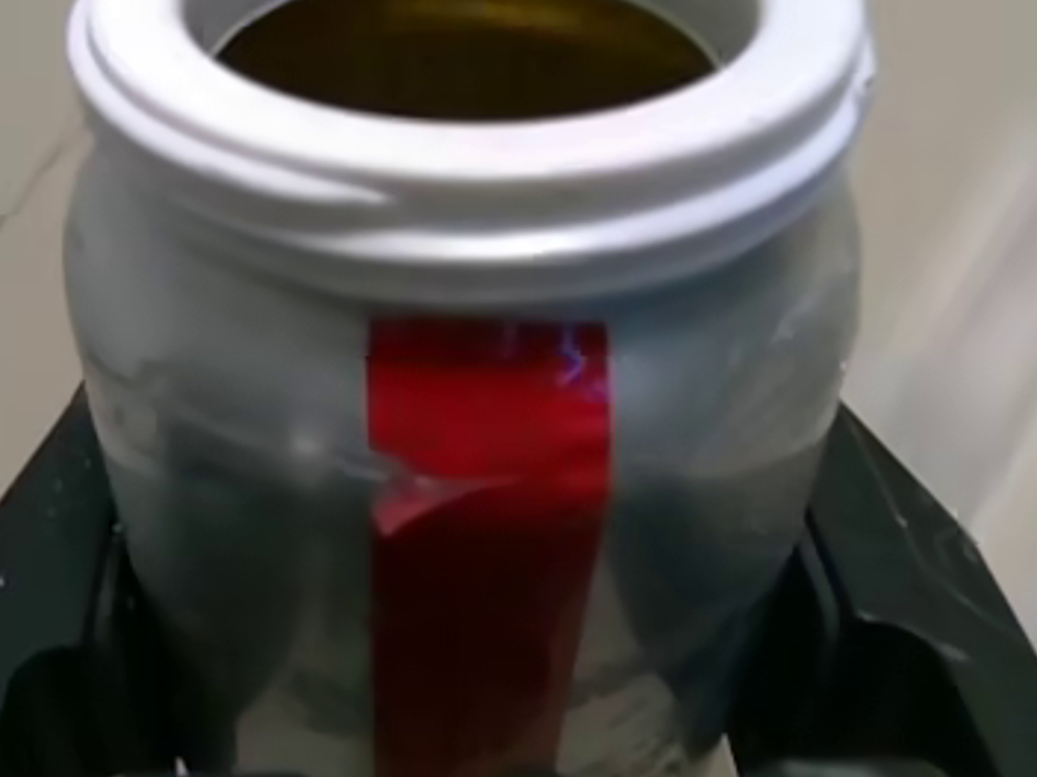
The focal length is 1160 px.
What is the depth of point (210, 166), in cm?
6.2
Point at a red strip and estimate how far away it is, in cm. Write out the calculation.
Position in the image: (493, 410)
Opposite edges: (372, 572), (590, 572)
Size in the image = 590 - 372 = 218 px
Physical size: about 1.3 cm
Depth = focal length * physical size / size in the image = 1160 * 1.3 / 218 = 6.9 cm
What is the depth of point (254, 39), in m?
0.09
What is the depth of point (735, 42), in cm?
7.7
